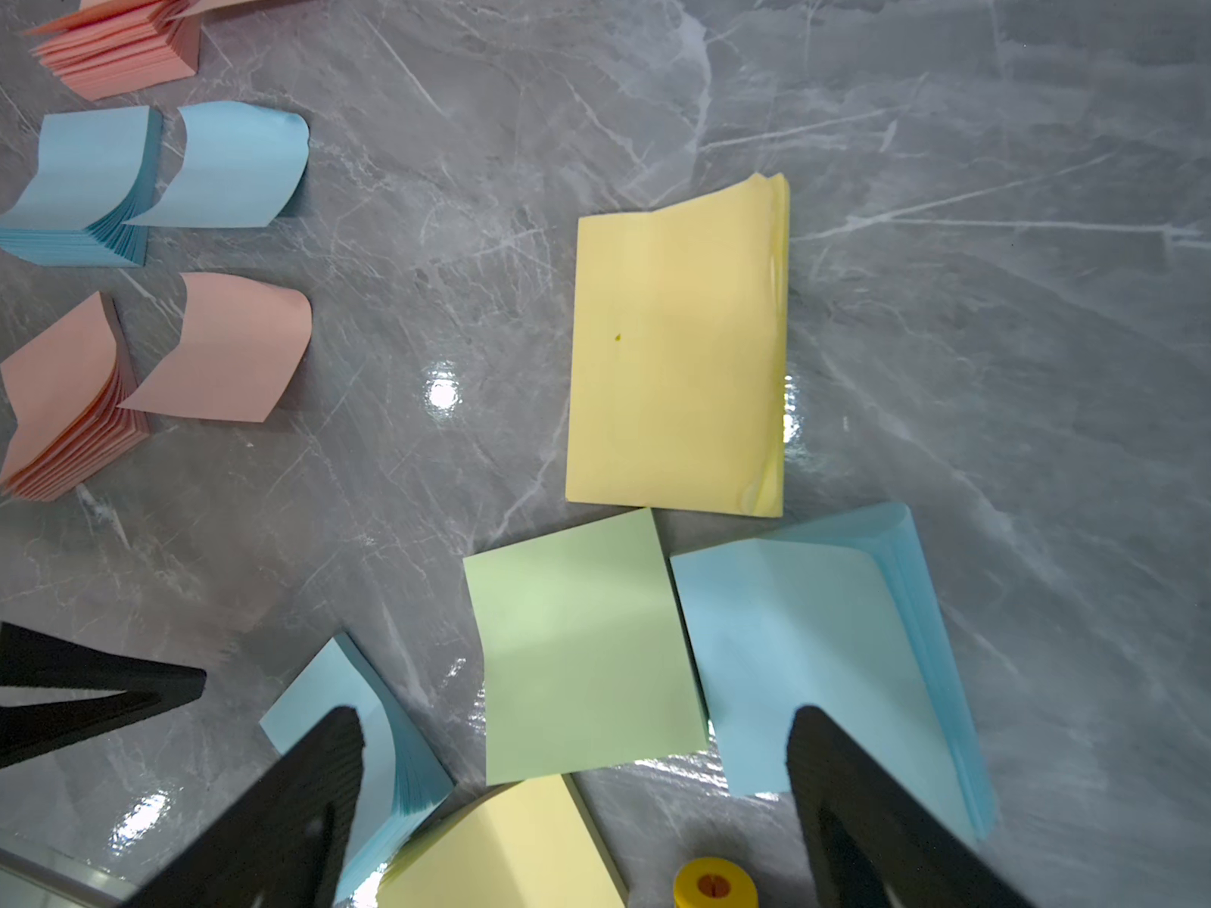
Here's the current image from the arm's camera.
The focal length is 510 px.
The width across the green page near <593, 701> works out to 75 mm.
Seen from the camera, the blue page near <245, 156> lies at a depth of 251 mm.
The green page near <593, 701> lies at a distance from the blue page near <245, 156> of about 284 mm.
Measured across, the top yellow page near <679, 345> comes to 76 mm.
